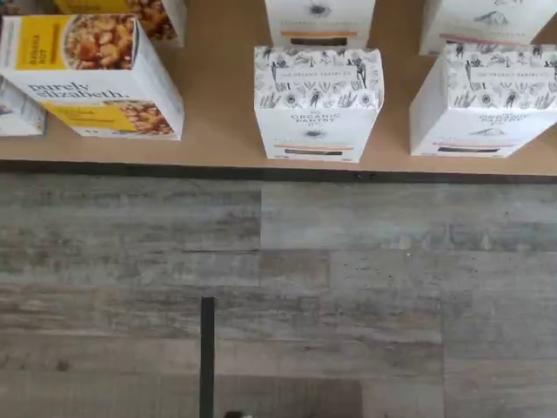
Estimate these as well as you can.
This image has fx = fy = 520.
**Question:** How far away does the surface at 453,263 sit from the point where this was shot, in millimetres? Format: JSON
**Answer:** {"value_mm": 721}

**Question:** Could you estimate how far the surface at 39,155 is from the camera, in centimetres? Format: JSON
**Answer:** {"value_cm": 68.6}

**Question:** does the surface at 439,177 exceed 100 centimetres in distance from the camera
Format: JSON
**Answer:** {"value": false}

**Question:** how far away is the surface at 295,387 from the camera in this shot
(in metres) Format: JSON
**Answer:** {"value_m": 0.702}

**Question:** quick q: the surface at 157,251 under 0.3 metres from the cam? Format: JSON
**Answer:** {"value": false}

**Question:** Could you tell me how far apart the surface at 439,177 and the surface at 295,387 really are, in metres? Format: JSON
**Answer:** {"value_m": 0.341}

